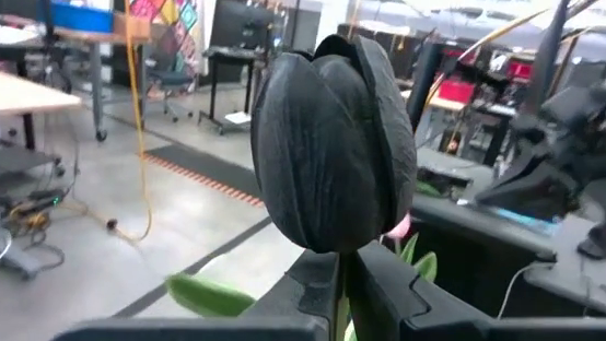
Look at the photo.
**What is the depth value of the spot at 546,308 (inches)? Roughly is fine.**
32 inches

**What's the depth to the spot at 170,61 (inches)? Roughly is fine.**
192 inches

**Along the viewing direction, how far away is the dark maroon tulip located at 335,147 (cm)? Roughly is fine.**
8 centimetres

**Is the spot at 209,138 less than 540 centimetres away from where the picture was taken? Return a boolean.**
True

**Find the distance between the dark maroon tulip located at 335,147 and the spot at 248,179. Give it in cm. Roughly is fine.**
331 centimetres

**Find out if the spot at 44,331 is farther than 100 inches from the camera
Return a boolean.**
False

